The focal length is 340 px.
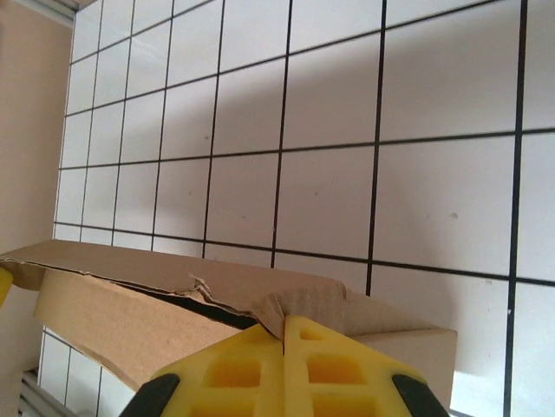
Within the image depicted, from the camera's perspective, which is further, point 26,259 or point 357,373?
point 26,259

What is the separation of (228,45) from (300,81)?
0.398 feet

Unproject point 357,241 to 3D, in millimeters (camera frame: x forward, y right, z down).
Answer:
(295, 69, 25)

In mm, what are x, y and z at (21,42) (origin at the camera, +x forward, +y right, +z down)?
(635, -478, -317)

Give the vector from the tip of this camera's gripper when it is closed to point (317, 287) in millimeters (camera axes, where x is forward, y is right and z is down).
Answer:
(15, 11, -10)

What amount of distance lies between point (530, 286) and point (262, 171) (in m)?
0.246

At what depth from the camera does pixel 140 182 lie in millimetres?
486

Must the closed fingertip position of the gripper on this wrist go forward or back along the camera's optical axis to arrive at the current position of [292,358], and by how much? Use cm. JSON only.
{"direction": "back", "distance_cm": 2.4}

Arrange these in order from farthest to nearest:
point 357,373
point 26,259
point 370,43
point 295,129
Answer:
point 295,129 → point 370,43 → point 26,259 → point 357,373

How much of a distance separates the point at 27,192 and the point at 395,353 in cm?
73.0

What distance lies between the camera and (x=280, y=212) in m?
0.343

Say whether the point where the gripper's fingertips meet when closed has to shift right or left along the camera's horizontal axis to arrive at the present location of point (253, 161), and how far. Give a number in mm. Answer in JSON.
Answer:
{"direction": "left", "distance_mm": 27}

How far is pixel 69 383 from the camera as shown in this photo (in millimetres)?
558

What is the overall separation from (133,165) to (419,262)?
1.350ft

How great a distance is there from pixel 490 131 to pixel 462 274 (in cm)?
10.5

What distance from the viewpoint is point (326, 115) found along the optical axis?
1.053 feet

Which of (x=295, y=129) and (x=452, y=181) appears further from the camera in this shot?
(x=295, y=129)

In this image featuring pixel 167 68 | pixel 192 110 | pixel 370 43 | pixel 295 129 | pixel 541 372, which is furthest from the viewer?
pixel 167 68

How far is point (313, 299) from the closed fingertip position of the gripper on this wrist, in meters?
0.018

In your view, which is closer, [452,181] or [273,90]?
[452,181]

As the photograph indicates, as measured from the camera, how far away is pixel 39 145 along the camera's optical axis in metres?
0.657

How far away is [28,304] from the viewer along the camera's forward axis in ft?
2.109

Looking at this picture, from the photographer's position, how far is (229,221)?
382 millimetres

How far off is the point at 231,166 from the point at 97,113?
330 millimetres

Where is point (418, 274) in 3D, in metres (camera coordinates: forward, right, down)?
(0.265, 0.110, 0.049)

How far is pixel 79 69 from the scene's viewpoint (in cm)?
62.1

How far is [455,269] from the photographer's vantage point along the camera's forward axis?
25.0 centimetres
